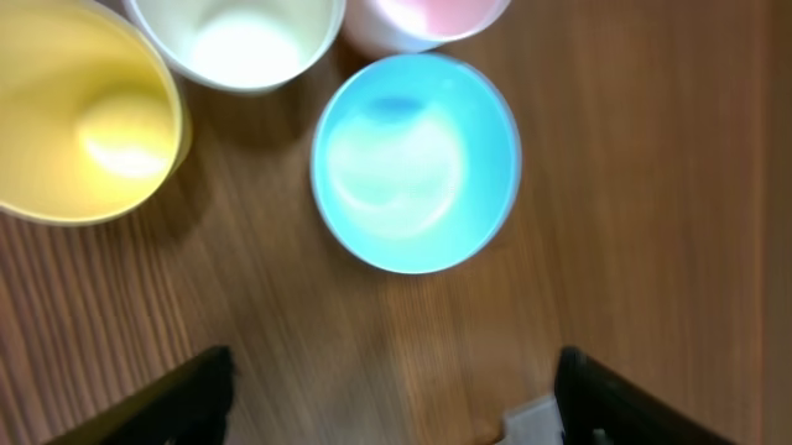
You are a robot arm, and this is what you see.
The lateral move that lines the hand up with the blue bowl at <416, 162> is 1.3 cm right.
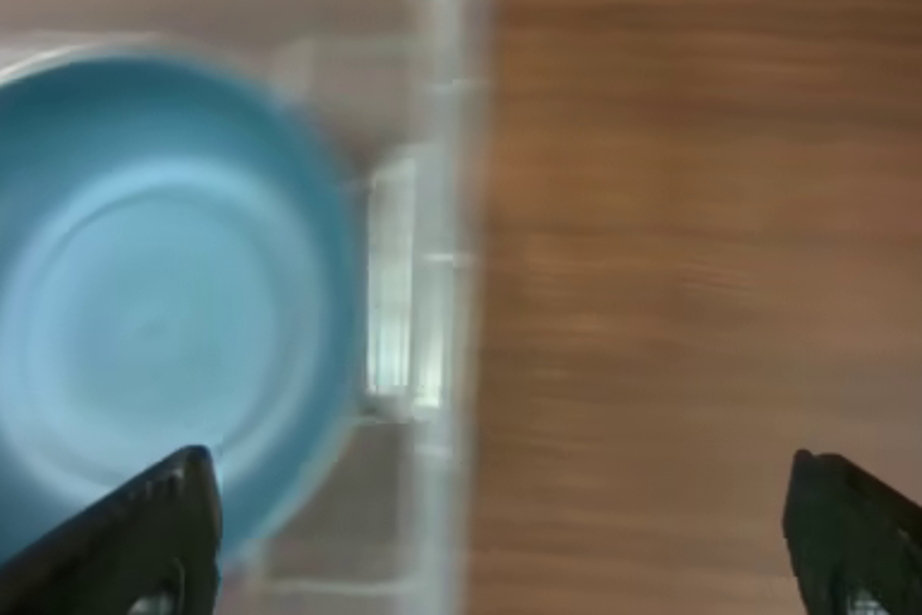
The lateral move that lines the hand up with the blue bowl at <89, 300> is 18.2 cm left.
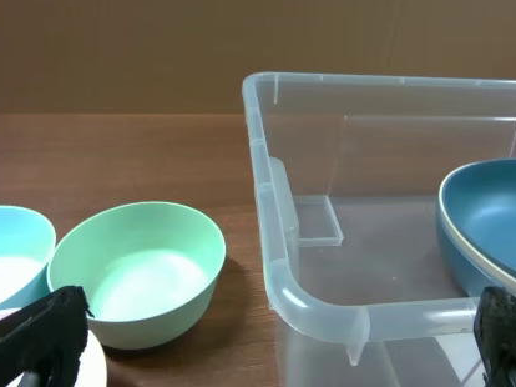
The lateral move that lines the hand up with the green bowl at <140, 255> is 12.1 cm left.
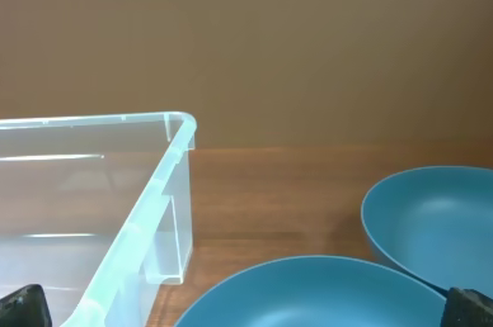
The lateral move that lines the hand up with the container at <4, 205> is 26.5 cm left.
